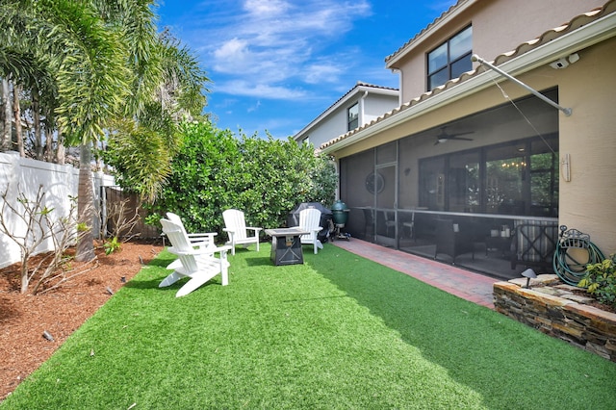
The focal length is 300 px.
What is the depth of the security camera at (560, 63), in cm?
355.8
